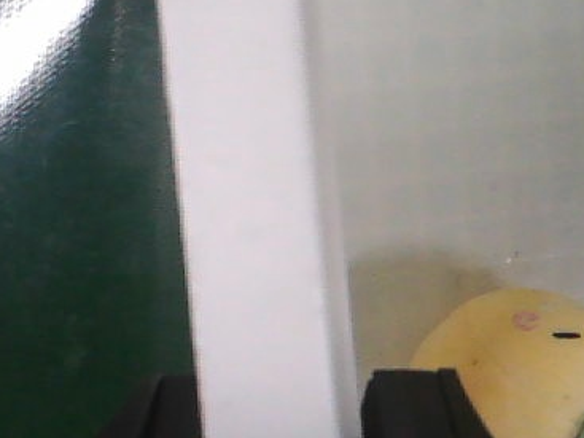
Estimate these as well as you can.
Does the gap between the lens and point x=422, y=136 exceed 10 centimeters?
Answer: yes
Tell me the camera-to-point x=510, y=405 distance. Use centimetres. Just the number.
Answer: 24.5
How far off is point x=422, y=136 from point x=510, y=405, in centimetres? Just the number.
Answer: 11.9
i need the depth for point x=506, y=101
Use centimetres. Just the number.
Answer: 32.0
